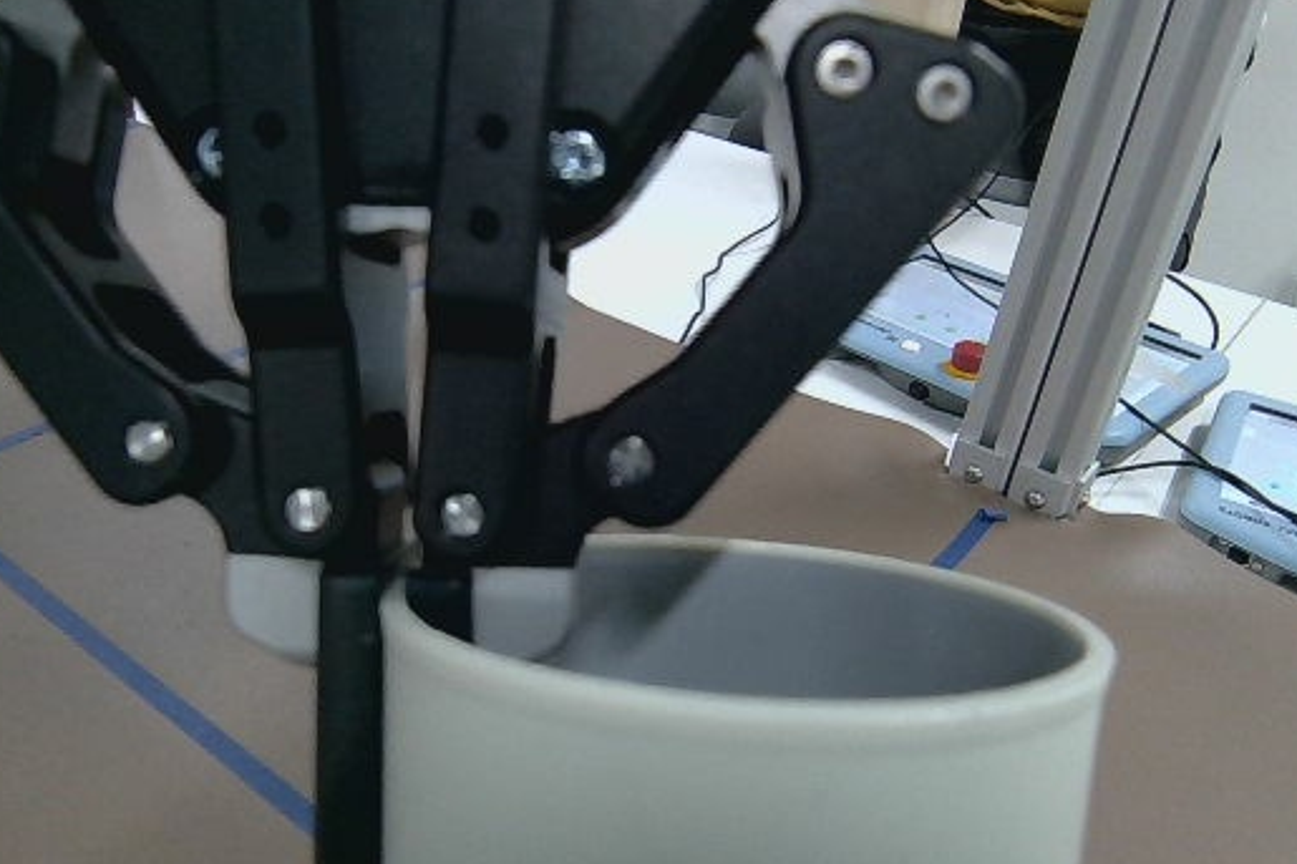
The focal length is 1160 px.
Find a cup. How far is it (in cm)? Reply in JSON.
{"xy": [731, 840], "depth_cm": 10.8}
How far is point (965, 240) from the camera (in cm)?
120.3
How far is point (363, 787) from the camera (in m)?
0.14
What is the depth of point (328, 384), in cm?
13.4
